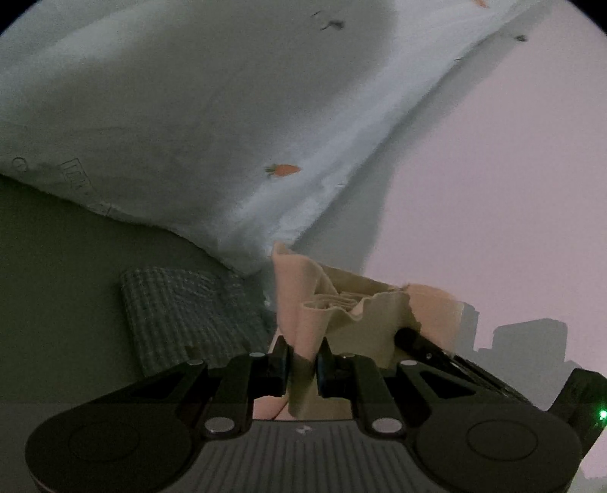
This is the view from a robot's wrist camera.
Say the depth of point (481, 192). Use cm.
Around 31.8 centimetres.
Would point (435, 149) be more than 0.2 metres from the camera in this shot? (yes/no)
Yes
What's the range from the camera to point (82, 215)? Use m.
I'd say 0.335 metres.
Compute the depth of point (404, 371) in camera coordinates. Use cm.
Estimated at 8.6 centimetres.
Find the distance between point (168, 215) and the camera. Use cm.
Close to 43.1 centimetres.
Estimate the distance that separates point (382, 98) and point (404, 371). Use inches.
Around 18.0 inches, point to point.
